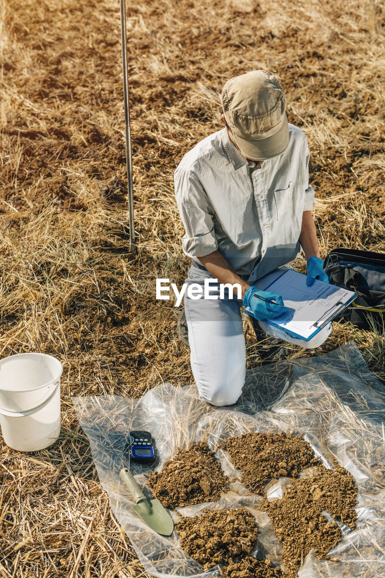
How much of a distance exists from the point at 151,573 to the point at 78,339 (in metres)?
1.42

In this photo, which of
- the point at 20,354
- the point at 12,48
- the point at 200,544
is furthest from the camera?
the point at 12,48

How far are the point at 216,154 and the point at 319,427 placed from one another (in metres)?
1.37

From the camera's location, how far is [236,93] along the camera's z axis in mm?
2037

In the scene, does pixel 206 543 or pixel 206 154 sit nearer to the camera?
pixel 206 543

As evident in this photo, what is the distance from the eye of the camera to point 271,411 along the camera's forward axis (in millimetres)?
2355

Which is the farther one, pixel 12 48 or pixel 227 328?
pixel 12 48

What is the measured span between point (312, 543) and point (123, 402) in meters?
1.08

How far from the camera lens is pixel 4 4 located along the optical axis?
17.9ft

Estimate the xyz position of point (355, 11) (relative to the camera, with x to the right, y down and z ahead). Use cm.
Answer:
(185, -314, 547)

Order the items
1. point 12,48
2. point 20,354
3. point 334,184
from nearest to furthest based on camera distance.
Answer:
point 20,354
point 334,184
point 12,48

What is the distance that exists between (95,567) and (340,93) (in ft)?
13.8

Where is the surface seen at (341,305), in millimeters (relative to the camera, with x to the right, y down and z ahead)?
(690, 74, 2236)

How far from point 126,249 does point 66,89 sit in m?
2.03

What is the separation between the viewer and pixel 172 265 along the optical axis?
3.30m

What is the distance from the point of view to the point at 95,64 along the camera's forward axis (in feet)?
15.6

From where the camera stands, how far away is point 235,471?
6.87 ft

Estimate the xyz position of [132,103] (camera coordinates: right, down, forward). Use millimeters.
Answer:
(-536, -1670, 4352)

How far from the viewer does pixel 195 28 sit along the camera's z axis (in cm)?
523

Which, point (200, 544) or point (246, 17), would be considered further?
point (246, 17)

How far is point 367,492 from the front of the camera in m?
1.96

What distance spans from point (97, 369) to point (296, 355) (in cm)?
111

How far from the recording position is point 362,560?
173 centimetres
